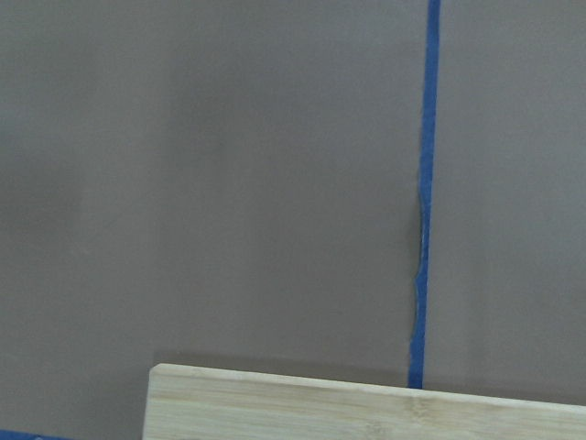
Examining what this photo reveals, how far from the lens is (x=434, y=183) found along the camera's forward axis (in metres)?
0.311

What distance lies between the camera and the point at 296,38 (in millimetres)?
334

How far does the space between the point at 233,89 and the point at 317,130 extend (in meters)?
0.074

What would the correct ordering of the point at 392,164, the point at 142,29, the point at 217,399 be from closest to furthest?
the point at 217,399, the point at 392,164, the point at 142,29

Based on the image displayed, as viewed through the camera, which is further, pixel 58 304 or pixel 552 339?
pixel 58 304

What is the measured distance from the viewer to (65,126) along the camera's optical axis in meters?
0.344

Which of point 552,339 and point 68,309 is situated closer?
point 552,339

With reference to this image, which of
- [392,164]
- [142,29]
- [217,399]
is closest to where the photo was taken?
[217,399]

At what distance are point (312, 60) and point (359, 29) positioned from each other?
43 mm

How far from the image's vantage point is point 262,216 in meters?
0.321

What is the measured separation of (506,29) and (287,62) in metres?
0.167

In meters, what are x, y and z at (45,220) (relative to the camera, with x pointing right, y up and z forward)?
(-0.198, -0.001, 0.337)

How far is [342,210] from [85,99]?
22.8cm

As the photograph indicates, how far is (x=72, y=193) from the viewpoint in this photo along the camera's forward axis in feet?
1.106

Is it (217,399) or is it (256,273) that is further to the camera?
(256,273)

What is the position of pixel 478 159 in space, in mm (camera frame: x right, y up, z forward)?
(135, 44, 310)

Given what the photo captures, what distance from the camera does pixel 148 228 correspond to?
0.328m

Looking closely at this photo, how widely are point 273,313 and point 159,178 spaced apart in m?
0.137

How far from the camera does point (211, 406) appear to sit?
29.0 cm

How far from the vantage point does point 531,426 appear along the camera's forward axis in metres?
0.270

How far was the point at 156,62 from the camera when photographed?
0.343 metres

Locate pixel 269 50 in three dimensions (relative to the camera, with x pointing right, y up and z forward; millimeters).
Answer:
(-19, 133, 335)

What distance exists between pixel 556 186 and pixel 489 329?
4.46 inches
